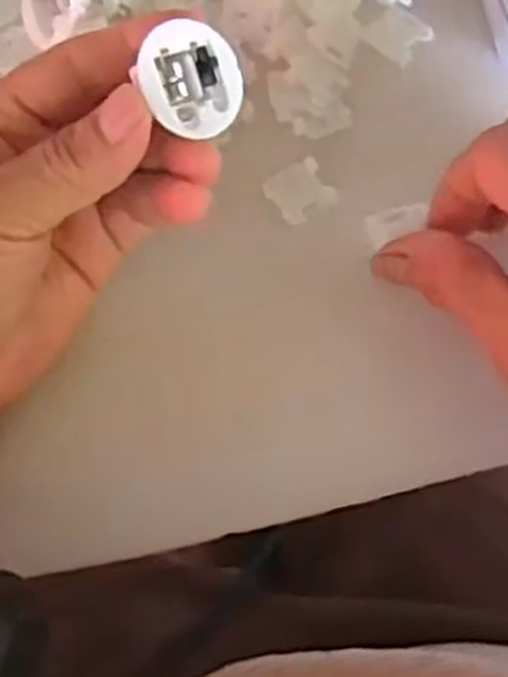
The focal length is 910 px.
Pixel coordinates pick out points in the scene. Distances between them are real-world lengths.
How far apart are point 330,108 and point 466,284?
0.292 feet

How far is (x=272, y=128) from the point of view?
32.9 cm

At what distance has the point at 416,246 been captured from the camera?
0.957ft

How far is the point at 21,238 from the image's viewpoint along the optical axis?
0.252 metres

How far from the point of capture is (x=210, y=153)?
0.856 ft

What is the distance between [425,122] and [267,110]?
57 millimetres

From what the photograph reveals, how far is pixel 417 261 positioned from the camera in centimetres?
29.2

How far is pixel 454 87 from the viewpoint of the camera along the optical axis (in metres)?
0.332

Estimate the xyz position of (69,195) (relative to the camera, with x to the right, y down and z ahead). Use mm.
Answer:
(-52, -40, 255)

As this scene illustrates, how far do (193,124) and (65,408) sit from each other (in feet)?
0.347

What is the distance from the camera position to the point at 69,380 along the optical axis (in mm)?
304

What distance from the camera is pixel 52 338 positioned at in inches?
11.27

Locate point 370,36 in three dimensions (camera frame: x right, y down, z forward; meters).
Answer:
(0.042, -0.111, 0.338)

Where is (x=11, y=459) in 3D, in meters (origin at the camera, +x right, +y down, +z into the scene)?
(-0.080, 0.040, 0.293)

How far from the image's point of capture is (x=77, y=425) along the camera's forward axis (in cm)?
30.4

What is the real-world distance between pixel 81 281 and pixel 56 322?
0.62 inches
